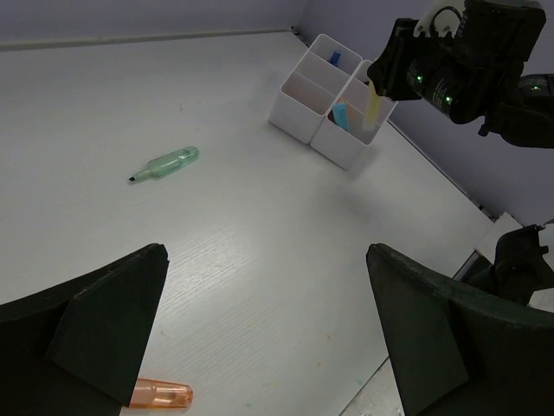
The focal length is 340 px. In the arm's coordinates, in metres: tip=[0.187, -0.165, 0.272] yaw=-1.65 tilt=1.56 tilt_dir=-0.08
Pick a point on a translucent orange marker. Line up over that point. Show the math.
Translucent orange marker: pixel (151, 393)
Where the gripper would land: (187, 381)
Error right in the picture ≈ -0.033 m
Error up in the picture ≈ -0.017 m
Picture right, in the arm's axes = (cos(yaw), sin(yaw)) = (cos(-1.65), sin(-1.65)) = (-0.079, -0.997)
Picture up, in the arm's axes = (-sin(yaw), cos(yaw)) = (0.997, -0.079)
Move = error right · picture right + error up · picture up = -0.033 · (-0.079, -0.997) + (-0.017) · (0.997, -0.079) = (-0.014, 0.034) m
New position = tip + move = (0.187, -0.165) + (-0.014, 0.034) = (0.173, -0.131) m
Distance to move = √((-0.014)² + 0.034²) = 0.037 m
Lined up before moving (within 0.02 m)? 0.037 ≥ 0.02, so no
